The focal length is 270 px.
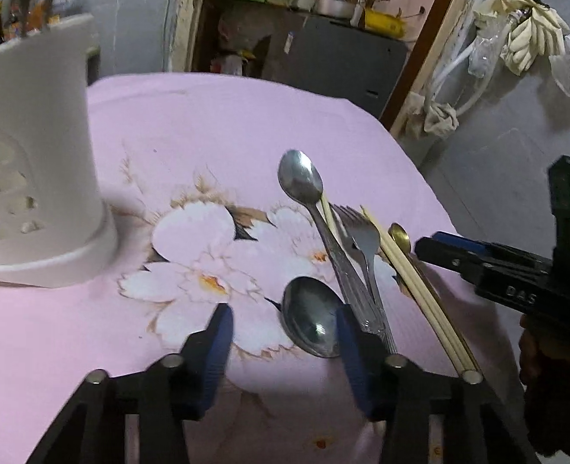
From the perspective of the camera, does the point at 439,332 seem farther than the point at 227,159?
No

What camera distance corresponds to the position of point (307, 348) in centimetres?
12.2

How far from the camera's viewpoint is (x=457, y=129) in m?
0.677

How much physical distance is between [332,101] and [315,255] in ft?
1.025

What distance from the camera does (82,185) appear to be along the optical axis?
96 mm

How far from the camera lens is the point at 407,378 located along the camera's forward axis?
0.208 ft

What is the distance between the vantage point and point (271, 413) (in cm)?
9.9

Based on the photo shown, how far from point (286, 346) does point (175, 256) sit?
8.0cm

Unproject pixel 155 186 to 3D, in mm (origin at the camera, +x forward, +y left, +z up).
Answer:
(175, 94, 33)

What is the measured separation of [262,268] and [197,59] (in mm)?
774

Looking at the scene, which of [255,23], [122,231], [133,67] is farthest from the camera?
[255,23]

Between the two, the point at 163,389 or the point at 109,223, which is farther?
the point at 109,223

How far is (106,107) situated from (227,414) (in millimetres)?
297

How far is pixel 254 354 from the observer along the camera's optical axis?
0.385 feet

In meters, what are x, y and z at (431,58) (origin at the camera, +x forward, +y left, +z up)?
(0.597, -0.447, 0.539)

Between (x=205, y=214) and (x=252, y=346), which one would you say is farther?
(x=205, y=214)

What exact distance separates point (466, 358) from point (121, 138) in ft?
1.050

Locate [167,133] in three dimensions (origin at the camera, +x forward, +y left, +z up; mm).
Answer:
(214, 106, 91)

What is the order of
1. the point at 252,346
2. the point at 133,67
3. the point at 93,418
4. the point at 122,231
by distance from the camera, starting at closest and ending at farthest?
the point at 93,418, the point at 252,346, the point at 122,231, the point at 133,67

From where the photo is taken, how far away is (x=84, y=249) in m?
0.112

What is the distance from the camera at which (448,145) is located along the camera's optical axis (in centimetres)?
72.3

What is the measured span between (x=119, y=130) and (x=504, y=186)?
31.45 inches

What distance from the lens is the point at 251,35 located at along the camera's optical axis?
1.431 m
